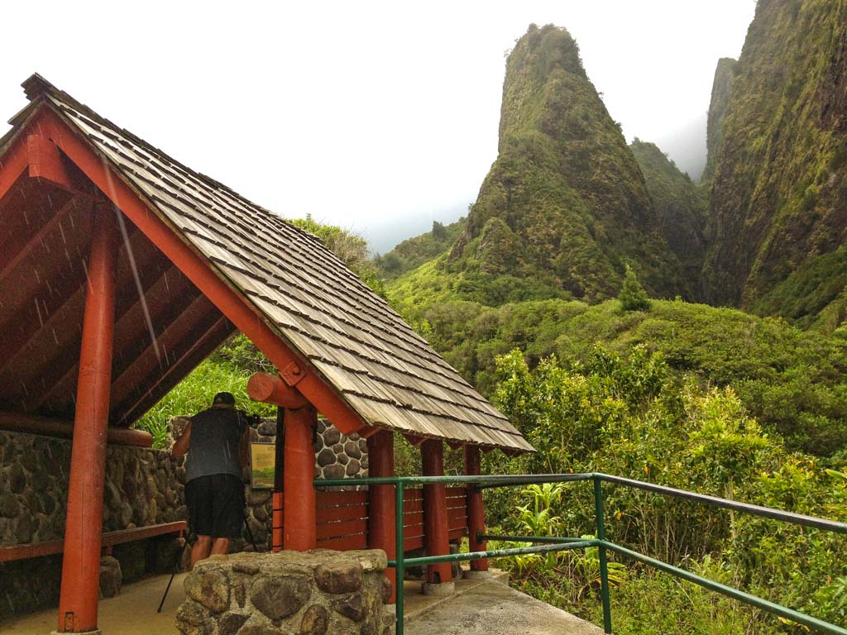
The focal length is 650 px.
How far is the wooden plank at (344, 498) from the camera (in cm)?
450.0
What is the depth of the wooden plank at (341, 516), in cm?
443.0
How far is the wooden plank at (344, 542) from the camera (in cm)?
444.1
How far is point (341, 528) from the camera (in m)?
4.430
